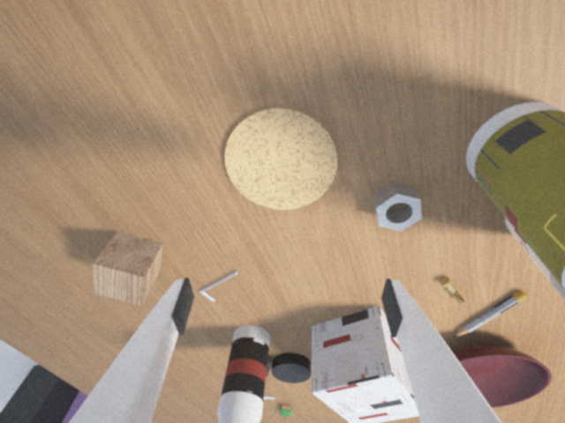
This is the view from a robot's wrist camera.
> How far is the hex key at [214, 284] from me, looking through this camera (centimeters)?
32.9cm
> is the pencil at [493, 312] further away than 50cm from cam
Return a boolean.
false
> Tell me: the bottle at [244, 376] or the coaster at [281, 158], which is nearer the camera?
the coaster
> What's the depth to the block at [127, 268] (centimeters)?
27.0cm
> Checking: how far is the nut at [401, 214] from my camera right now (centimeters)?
25.3cm
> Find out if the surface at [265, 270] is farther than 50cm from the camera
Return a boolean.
false
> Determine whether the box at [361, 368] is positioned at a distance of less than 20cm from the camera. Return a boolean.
false
